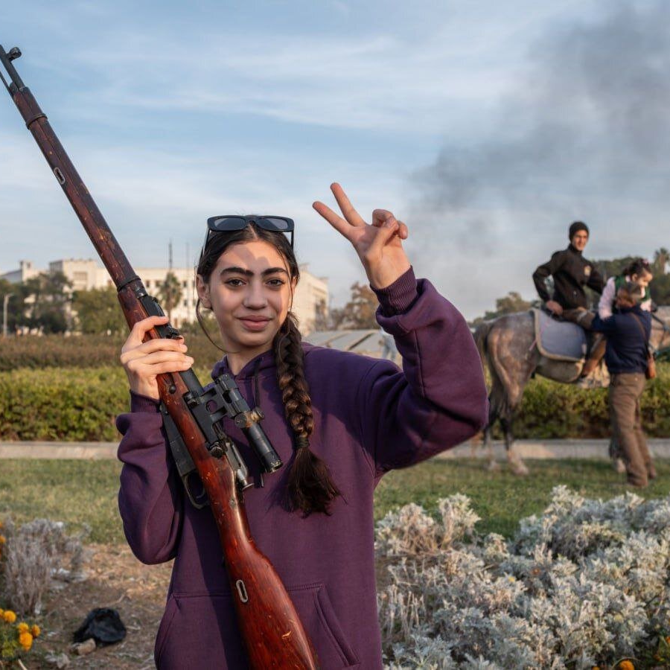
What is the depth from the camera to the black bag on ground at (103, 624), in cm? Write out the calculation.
Opposite edges: (74, 632), (127, 632)
True size parallel to the image plane ≈ 32.4 cm
Size in the image = 127 - 74 = 53 px
Focal length ≈ 880 px
Distance from the camera = focal length × true size / size in the image = 880 × 32.4 / 53 = 538.0 cm
